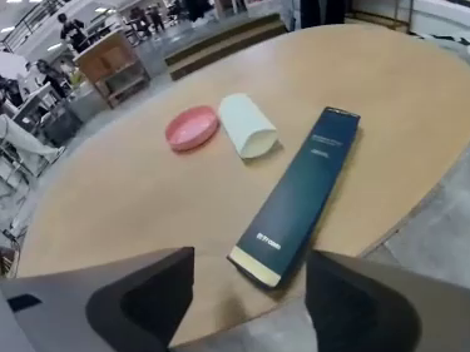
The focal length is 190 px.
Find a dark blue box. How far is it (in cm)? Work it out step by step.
Pixel: (297, 193)
Edge pixels: (278, 182), (323, 209)
Size in the image = sqrt((323 - 278)**2 + (209 - 182)**2) = 52 px
True size ~ 4.2 cm
Distance from the camera = focal length * true size / size in the image = 190 * 4.2 / 52 = 15.3 cm
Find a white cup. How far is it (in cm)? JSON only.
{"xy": [247, 124], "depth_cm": 20.3}
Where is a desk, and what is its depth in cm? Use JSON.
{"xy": [402, 100], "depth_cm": 20.0}
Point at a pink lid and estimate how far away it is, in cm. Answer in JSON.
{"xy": [191, 127], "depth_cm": 28.3}
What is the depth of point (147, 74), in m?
2.162
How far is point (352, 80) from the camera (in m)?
0.253
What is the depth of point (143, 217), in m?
0.201
